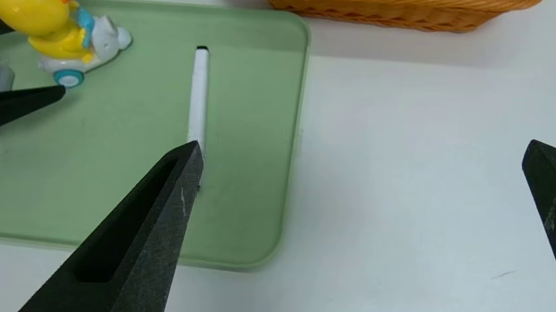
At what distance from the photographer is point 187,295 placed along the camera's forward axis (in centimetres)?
37.8

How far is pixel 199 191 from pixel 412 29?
0.909ft

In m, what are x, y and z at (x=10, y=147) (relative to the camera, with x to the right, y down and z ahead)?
(-0.266, -0.008, 0.453)

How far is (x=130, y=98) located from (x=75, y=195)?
11.0 centimetres

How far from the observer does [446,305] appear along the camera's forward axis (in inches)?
13.52

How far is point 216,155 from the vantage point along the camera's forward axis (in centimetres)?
42.0

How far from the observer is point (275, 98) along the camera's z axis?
432mm

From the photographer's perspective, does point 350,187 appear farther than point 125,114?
No

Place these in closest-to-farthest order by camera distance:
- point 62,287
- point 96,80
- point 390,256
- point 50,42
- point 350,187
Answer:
point 62,287 → point 390,256 → point 350,187 → point 50,42 → point 96,80

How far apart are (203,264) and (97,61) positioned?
0.237m

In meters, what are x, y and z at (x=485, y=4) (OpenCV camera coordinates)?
(0.176, -0.129, 0.344)

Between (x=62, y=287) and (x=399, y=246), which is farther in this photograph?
(x=399, y=246)

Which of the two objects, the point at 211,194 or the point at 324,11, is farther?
the point at 324,11

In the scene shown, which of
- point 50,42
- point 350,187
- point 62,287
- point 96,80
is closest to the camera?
point 62,287

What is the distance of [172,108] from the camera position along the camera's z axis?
0.444 m

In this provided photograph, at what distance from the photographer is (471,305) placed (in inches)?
13.40

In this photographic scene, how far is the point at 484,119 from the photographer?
1.301 feet

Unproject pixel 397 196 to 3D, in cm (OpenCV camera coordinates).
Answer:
(11.1, 3.8, 38.2)

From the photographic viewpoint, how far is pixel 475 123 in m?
0.396

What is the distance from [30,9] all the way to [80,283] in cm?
37.4

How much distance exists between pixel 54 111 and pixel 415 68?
1.226ft

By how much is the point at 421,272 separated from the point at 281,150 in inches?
6.79

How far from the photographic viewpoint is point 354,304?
0.355 meters
